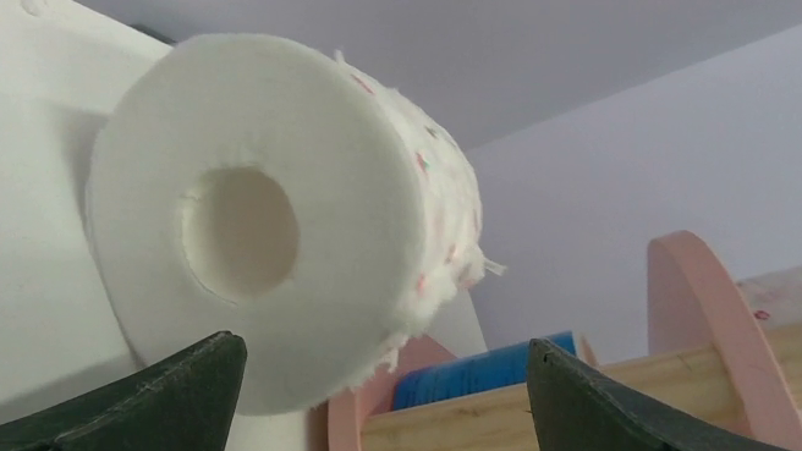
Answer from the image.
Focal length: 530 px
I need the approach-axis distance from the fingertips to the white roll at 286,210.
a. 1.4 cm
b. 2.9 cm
b. 2.9 cm
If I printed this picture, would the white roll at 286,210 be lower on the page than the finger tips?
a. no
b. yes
a. no
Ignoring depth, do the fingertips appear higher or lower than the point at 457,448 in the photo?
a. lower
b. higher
b. higher
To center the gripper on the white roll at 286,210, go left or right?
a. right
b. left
b. left
